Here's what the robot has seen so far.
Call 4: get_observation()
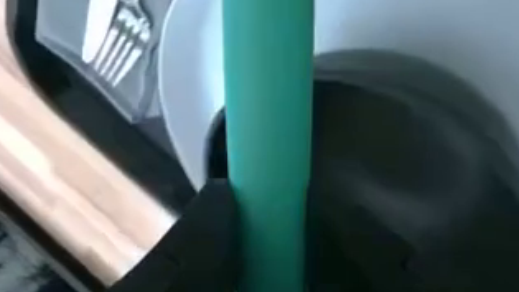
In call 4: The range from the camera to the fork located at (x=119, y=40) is 0.343 meters.
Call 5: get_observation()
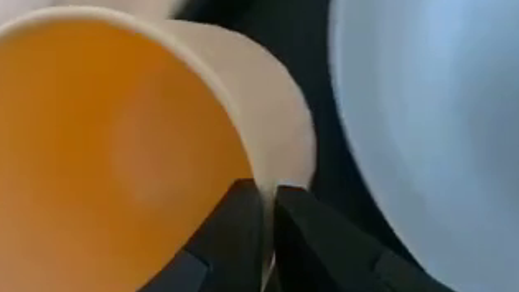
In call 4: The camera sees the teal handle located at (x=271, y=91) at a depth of 0.085 meters.
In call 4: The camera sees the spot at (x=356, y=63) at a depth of 0.268 meters.
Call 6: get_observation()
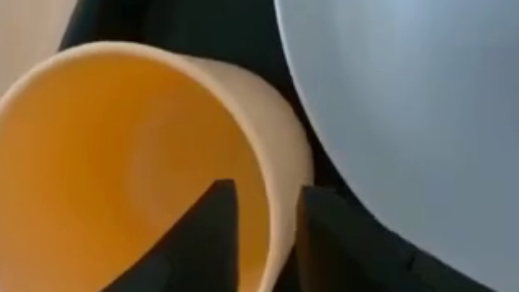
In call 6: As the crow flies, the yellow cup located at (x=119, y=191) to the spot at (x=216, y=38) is 0.071 meters.
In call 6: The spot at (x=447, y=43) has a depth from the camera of 0.189 meters.
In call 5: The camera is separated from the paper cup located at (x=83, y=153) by 0.150 meters.
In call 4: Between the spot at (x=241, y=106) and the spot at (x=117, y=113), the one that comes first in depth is the spot at (x=241, y=106).
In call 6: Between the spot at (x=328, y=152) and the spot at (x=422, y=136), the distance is 0.033 meters.
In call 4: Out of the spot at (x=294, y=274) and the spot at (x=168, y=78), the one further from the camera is the spot at (x=168, y=78).
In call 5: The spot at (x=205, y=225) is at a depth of 0.084 meters.
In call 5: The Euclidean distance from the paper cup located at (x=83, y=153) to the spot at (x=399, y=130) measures 0.134 meters.
